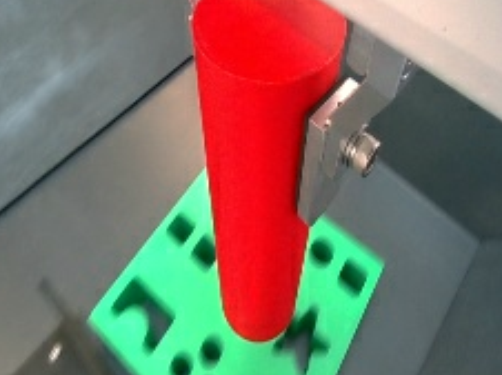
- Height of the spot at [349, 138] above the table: 31.1 cm
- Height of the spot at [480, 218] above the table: 2.5 cm
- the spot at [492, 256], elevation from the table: 1.8 cm
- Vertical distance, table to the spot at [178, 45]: 1.9 cm
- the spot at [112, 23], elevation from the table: 6.8 cm
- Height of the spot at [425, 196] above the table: 0.0 cm
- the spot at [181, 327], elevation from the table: 4.9 cm
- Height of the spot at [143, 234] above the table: 0.0 cm
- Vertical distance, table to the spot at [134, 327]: 4.9 cm
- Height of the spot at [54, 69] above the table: 6.4 cm
